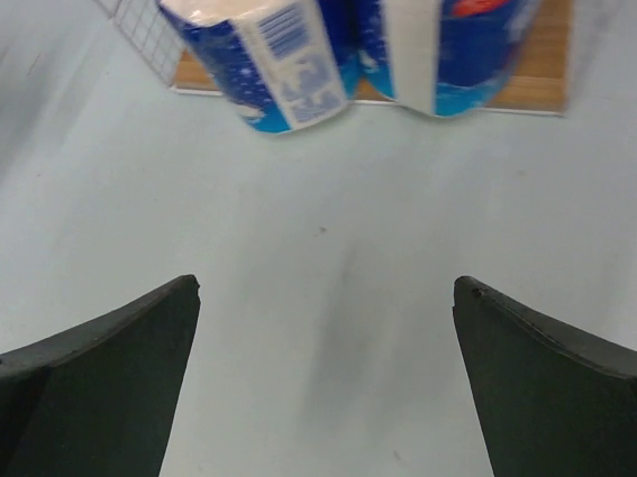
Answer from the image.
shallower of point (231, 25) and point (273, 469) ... point (231, 25)
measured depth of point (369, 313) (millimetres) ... 274
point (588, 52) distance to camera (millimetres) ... 288
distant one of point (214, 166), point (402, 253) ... point (214, 166)
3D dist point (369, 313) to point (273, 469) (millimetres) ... 110
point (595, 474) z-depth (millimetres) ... 71
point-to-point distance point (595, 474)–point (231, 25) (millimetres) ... 223
